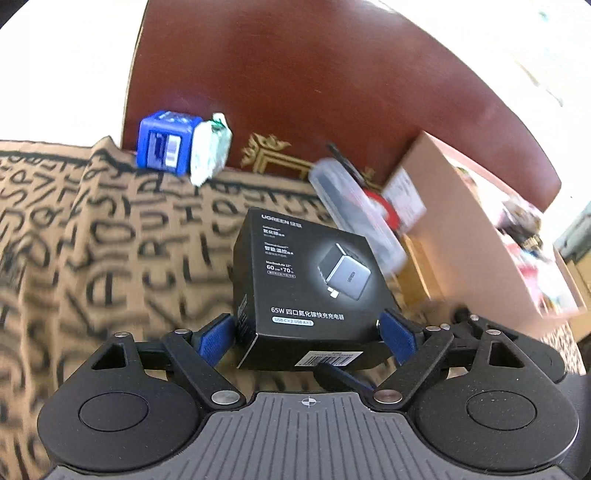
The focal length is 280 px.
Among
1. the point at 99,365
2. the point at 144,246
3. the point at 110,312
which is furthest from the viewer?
the point at 144,246

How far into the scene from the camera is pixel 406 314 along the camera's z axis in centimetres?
26.3

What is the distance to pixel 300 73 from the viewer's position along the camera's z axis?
25.4 centimetres

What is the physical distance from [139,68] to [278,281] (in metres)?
0.274

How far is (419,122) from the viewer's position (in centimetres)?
31.6

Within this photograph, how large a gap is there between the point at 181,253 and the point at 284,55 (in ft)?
0.726

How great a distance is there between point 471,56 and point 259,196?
1.173 ft

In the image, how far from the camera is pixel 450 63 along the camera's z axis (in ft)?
0.827

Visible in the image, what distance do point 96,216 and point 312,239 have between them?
17.2 cm

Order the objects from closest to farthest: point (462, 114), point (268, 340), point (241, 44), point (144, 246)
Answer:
point (268, 340) → point (144, 246) → point (241, 44) → point (462, 114)

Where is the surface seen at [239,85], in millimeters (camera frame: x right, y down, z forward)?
(-72, -177, 252)

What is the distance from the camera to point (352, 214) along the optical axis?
0.910 feet

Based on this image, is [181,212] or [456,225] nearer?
[181,212]

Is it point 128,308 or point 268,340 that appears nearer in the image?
point 268,340

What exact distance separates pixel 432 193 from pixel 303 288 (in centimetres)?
22.7

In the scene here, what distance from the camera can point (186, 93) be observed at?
0.244 metres

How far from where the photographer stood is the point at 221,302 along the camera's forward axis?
0.616 ft

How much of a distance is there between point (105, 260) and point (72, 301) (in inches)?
1.65

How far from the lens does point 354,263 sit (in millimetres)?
165

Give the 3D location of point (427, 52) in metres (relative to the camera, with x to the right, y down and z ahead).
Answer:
(0.143, -0.235, 0.242)

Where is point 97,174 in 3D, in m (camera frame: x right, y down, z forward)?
(-0.188, -0.069, 0.189)

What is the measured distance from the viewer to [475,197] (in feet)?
0.766

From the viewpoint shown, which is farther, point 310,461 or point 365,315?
point 365,315
